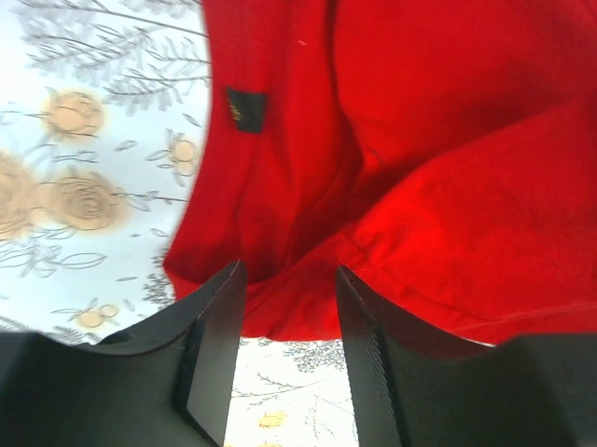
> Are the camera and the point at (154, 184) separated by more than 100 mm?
Yep
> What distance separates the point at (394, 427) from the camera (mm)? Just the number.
66
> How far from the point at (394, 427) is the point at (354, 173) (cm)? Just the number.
11.8
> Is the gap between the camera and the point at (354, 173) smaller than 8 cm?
Nope
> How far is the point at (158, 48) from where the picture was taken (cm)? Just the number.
14.1
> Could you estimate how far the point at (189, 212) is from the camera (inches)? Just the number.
6.7
